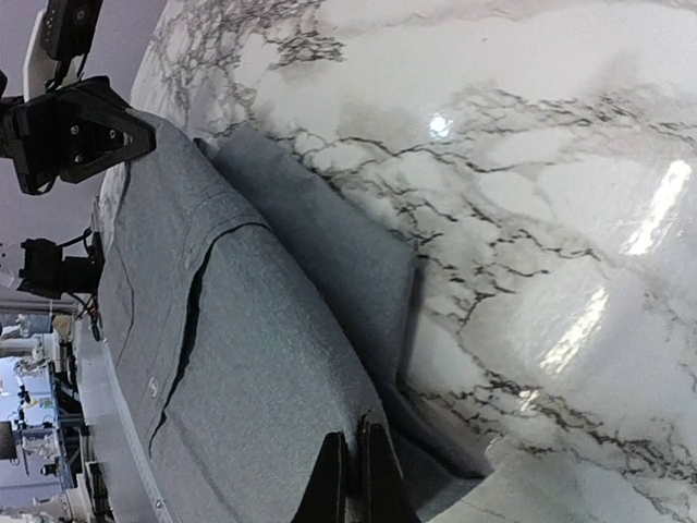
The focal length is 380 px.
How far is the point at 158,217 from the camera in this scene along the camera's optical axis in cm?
21.1

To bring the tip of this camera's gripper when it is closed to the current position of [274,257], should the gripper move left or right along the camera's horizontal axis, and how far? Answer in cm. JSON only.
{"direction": "left", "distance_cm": 2.6}

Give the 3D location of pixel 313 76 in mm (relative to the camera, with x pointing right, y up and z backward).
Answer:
(-15, 101, -191)

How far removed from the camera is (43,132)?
0.624ft

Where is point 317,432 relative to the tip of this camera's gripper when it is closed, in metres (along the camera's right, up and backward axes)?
(-0.008, -0.005, -0.022)

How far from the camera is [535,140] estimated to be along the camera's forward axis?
109 millimetres

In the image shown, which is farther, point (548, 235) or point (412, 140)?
point (412, 140)

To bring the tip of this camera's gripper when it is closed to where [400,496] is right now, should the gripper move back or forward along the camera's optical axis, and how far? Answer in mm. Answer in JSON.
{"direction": "back", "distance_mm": 32}

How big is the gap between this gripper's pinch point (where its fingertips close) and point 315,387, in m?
0.022

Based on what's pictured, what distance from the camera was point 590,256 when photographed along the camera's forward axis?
95 mm

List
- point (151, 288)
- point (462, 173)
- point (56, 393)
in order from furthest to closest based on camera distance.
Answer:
point (56, 393) > point (151, 288) > point (462, 173)

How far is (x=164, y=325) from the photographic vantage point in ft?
0.667

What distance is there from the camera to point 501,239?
117mm

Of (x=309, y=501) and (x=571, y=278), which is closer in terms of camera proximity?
(x=309, y=501)

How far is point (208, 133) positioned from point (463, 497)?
289 mm

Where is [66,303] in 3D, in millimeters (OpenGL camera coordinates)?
(-649, -106, -727)

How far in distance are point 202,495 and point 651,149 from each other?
0.254 m

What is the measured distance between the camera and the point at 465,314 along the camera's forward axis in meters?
0.123

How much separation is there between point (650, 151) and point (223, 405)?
0.193 meters

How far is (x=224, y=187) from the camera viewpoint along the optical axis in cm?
17.4

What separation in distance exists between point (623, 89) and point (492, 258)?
73mm

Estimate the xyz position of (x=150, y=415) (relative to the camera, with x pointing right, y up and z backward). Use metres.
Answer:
(-0.132, -0.109, -0.224)

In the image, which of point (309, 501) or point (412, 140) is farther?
point (412, 140)

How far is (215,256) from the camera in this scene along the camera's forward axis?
160 mm

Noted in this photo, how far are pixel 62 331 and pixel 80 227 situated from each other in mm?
500

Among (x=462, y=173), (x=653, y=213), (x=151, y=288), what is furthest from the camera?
(x=151, y=288)

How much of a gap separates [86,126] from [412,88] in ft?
0.711
